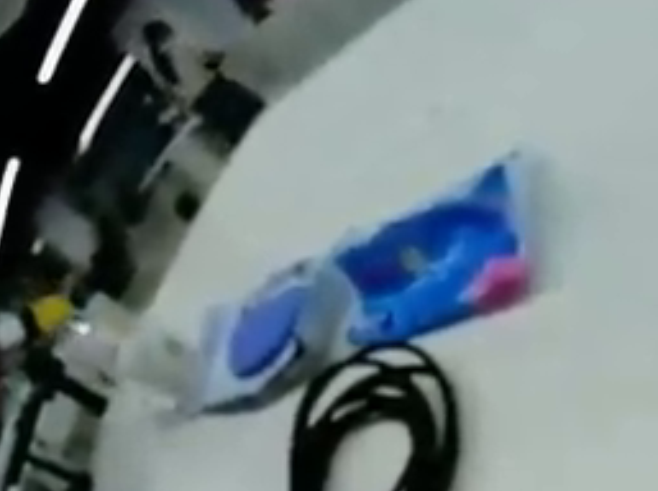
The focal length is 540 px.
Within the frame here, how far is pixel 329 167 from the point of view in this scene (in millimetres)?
613

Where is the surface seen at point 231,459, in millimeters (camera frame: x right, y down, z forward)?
(-82, 156, 389)

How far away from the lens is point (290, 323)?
40.5 cm

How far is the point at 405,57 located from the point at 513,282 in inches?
20.36

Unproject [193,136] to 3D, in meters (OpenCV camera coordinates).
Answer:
(-1.185, -0.916, 4.458)

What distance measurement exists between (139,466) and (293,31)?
8.128 feet

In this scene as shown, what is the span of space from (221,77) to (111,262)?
2.42m

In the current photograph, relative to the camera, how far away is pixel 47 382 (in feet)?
2.83

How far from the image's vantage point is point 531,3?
0.50m

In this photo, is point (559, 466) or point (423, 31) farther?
point (423, 31)

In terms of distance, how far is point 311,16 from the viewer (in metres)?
2.61

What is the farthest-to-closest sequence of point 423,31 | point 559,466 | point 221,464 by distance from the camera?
point 423,31, point 221,464, point 559,466

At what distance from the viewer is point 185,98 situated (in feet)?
12.52

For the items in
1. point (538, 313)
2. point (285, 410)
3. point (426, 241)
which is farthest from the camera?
point (285, 410)

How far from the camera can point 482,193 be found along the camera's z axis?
0.917 ft

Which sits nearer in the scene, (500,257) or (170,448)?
(500,257)

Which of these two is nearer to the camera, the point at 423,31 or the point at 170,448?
the point at 170,448

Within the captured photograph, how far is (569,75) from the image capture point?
13.61 inches

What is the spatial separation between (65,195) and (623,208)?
5.56 m

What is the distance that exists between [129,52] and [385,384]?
5.36 metres

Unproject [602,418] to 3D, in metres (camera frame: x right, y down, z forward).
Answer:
(0.099, 0.064, 0.174)

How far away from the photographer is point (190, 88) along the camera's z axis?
12.371ft

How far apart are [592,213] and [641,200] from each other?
0.03 metres
